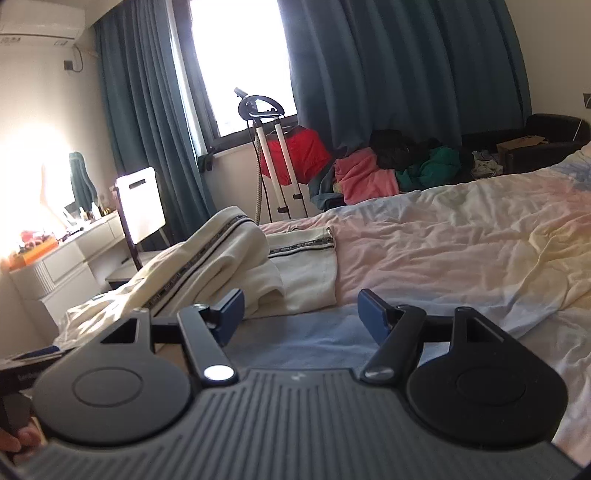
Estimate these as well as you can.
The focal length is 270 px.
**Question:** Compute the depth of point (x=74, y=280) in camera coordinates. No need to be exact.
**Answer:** around 1.0 meters

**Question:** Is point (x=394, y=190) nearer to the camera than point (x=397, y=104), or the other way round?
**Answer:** point (x=394, y=190)

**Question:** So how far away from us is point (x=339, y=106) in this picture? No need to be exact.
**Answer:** around 1.4 meters

